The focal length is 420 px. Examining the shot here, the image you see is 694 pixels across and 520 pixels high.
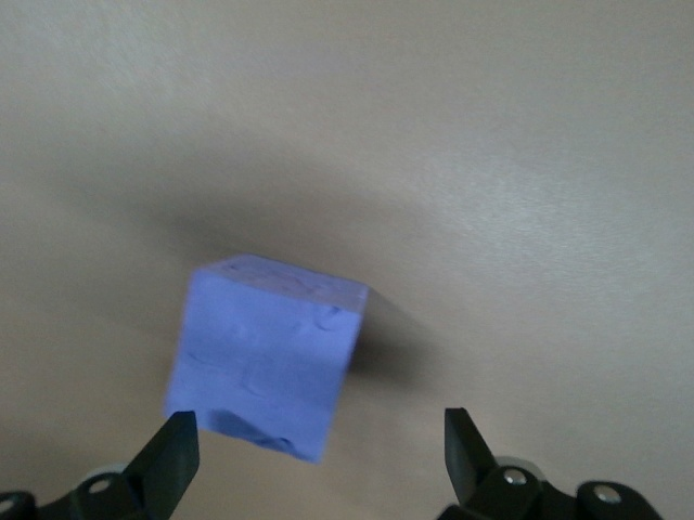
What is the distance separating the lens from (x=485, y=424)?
0.205 m

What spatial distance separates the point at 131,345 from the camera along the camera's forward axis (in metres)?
0.215

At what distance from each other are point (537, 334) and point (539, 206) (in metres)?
0.060

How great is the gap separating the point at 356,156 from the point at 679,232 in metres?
0.150

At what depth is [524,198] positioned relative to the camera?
0.190 m

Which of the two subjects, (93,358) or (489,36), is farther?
(93,358)

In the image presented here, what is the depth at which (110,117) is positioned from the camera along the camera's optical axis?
0.200 metres

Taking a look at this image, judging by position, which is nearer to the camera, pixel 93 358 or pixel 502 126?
pixel 502 126

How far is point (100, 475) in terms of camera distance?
0.344 feet

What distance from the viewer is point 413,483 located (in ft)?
0.696

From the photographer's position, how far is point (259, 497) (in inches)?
8.68

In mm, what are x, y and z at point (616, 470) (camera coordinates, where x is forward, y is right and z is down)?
(203, 130, 102)

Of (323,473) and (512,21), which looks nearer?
(512,21)

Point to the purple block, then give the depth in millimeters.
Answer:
(266, 358), 151 millimeters

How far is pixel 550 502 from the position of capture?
3.93 inches

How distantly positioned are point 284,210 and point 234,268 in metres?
0.043

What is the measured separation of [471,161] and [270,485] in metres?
0.192

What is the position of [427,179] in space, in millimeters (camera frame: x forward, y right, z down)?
(193, 36, -38)
